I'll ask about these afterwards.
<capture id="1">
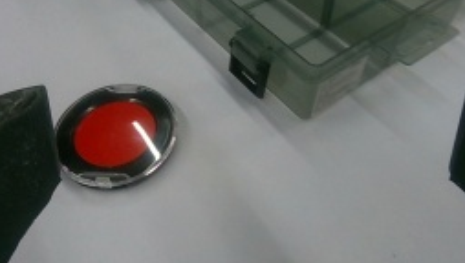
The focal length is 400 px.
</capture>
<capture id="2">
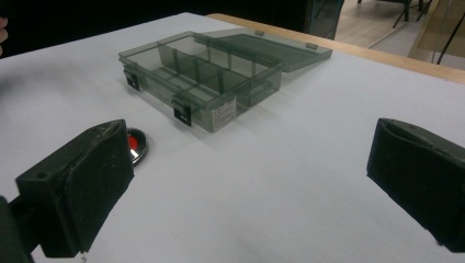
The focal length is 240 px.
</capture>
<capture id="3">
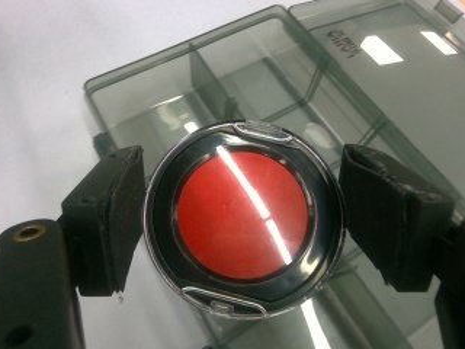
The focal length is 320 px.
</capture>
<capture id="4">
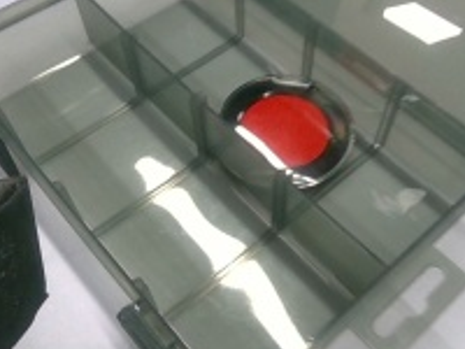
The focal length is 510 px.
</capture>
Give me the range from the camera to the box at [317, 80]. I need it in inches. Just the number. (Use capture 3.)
8.0
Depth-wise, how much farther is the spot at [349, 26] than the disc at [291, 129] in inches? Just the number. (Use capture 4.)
1.8
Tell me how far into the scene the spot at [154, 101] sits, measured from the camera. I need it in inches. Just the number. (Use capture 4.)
9.7
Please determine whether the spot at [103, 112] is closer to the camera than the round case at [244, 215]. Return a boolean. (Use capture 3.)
false
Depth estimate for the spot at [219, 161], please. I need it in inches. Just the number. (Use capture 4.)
8.8
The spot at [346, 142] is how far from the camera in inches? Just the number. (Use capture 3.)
8.0
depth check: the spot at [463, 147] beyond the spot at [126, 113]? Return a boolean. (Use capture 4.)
false
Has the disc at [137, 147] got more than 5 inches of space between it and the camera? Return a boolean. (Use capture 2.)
true
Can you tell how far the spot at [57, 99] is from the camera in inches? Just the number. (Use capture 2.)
13.0
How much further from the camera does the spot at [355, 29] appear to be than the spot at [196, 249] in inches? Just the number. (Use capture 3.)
6.5
